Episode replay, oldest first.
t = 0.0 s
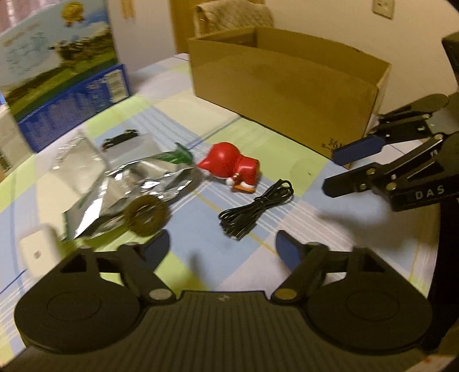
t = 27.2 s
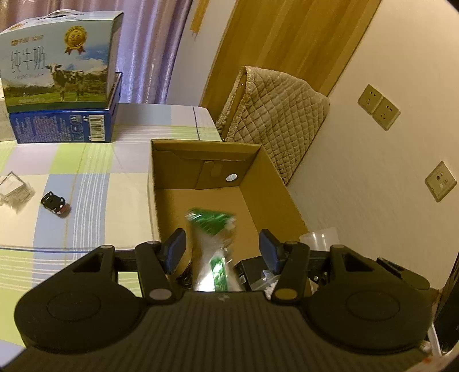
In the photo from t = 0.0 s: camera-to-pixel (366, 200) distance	23.0 cm
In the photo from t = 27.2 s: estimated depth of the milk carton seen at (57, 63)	26.6 cm
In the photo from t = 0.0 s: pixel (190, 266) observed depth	19.6 cm
